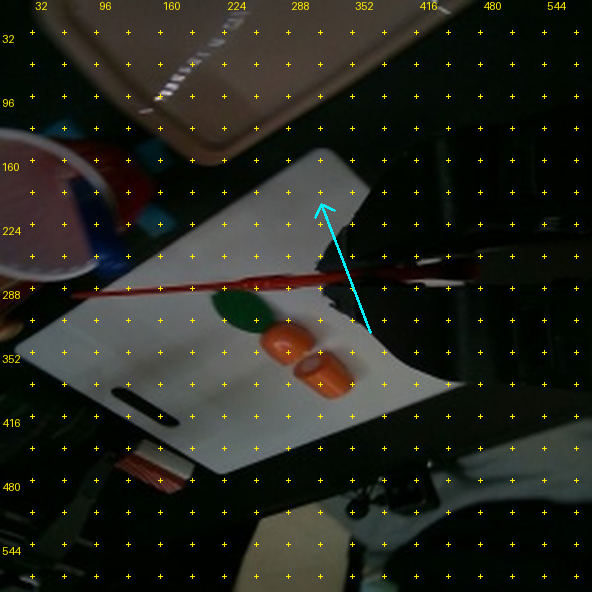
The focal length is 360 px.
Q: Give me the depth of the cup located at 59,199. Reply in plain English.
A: The cup located at 59,199 sits about 0.284 metres away.
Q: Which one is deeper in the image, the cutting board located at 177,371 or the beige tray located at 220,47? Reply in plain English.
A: The cutting board, it's more distant.
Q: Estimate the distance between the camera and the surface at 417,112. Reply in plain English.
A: About 0.264 metres.
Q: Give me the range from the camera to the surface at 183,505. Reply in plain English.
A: It's roughly 0.521 metres from the lens.
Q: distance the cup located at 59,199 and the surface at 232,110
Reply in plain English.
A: It comes to 0.123 metres.
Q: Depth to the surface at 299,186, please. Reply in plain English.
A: 0.297 metres, roughly.
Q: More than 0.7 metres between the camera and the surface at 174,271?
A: no
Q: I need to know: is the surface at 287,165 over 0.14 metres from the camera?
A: yes
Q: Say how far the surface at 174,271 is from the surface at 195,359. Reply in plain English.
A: Just about 0.102 metres.
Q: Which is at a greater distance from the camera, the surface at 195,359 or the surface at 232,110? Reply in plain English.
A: The surface at 195,359, it's more distant.
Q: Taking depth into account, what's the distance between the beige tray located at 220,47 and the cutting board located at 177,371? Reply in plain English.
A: I'd say 0.301 metres.
